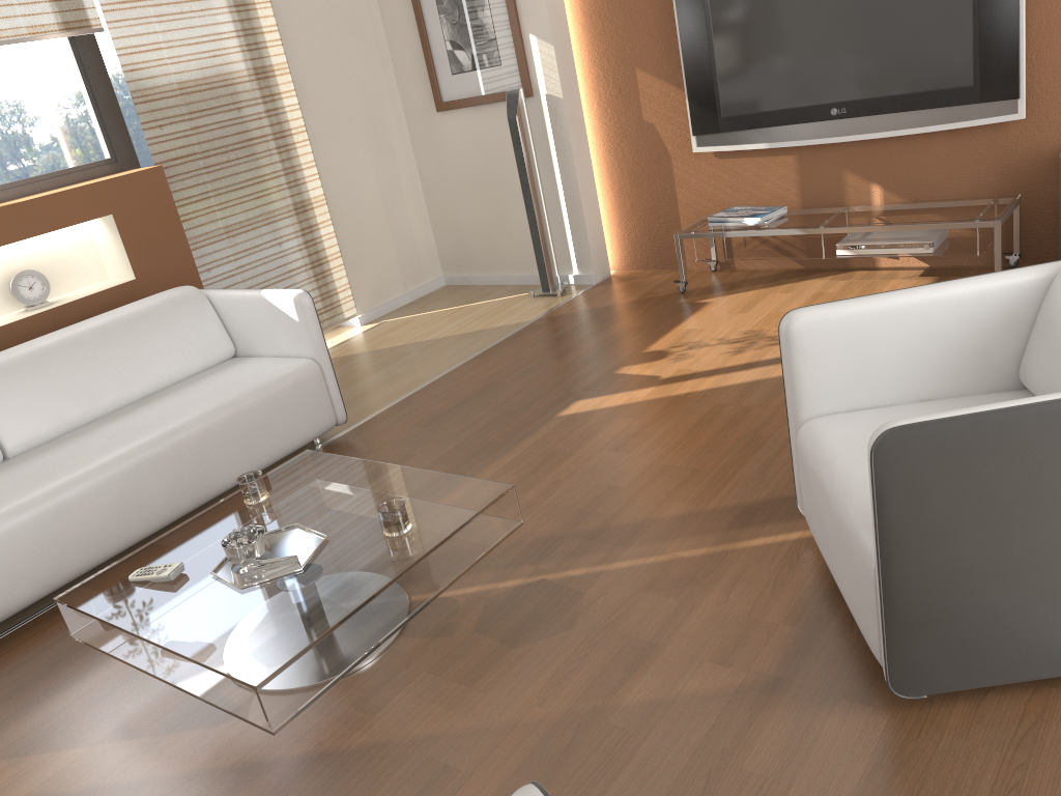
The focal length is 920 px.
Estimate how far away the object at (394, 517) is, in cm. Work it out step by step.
Edge pixels: (390, 498), (400, 535)
Actual size ≈ 10.0 cm
Size in pixels = √((400 − 390)² + (535 − 498)²) = 38 px
Distance from the camera = focal length × actual size ÷ size in pixels = 920 × 10.0 ÷ 38 = 242.1 cm
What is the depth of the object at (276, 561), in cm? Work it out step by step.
Edge pixels: (212, 575), (326, 535)
Actual size ≈ 31.8 cm
Size in pixels = √((326 − 212)² + (575 − 535)²) = 121 px
Distance from the camera = focal length × actual size ÷ size in pixels = 920 × 31.8 ÷ 121 = 241.8 cm
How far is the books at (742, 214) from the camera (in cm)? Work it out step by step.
Edge pixels: (709, 215), (784, 215)
Actual size ≈ 38.6 cm
Size in pixels = 784 − 709 = 75 px
Distance from the camera = focal length × actual size ÷ size in pixels = 920 × 38.6 ÷ 75 = 473.5 cm
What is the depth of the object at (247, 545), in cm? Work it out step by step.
Edge pixels: (221, 545), (265, 535)
Actual size ≈ 12.1 cm
Size in pixels = √((265 − 221)² + (545 − 535)²) = 45 px
Distance from the camera = focal length × actual size ÷ size in pixels = 920 × 12.1 ÷ 45 = 247.4 cm
